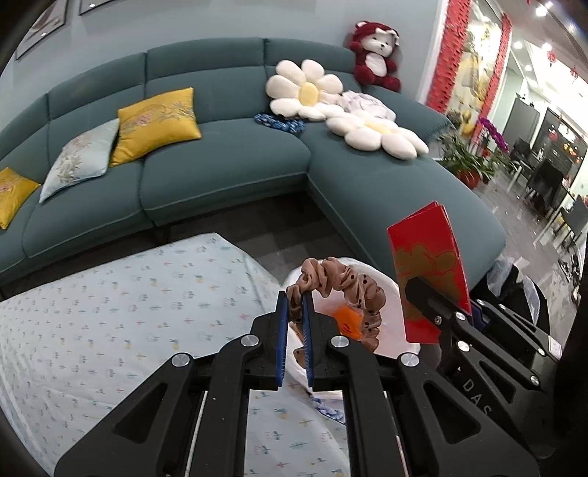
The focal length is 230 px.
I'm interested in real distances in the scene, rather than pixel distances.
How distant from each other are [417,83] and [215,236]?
171.5cm

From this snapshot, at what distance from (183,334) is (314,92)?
1.380m

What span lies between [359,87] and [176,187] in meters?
1.422

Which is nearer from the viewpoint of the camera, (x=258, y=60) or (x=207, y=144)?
(x=207, y=144)

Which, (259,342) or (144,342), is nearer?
(259,342)

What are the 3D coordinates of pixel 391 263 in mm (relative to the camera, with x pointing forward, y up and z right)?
(594, -70, 273)

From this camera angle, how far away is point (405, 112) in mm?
1176

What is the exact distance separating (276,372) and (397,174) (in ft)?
2.794

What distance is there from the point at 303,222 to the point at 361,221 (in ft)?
1.660

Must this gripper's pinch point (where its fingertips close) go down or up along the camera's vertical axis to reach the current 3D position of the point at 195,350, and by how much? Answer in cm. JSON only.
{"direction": "down", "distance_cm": 14.3}

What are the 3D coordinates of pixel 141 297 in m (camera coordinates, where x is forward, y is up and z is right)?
(0.347, -0.111, -0.290)

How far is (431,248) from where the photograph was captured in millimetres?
129

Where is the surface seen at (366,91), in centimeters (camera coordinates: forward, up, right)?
(135.6, 108.2, 53.3)

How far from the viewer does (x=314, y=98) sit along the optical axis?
1.183m

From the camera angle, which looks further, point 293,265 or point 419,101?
point 419,101

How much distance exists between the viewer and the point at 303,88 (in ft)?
3.729

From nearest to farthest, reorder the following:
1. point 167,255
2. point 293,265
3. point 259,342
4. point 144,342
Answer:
point 259,342 → point 144,342 → point 167,255 → point 293,265

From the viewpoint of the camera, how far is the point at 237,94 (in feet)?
3.453

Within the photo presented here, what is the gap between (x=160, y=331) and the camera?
0.311 m

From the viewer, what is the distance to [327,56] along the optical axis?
3.811 ft

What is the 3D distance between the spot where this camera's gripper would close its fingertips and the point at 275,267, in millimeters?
850

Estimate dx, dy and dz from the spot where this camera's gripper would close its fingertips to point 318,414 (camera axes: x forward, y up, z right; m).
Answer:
(0.130, -0.229, 0.036)

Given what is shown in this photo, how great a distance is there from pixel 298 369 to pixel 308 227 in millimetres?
906

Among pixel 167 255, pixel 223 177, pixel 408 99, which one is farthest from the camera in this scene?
pixel 408 99

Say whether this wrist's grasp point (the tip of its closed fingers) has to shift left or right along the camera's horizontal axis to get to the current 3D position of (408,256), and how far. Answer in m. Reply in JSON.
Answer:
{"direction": "right", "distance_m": 0.081}

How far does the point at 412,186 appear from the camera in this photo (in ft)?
2.394

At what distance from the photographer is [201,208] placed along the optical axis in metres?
0.821
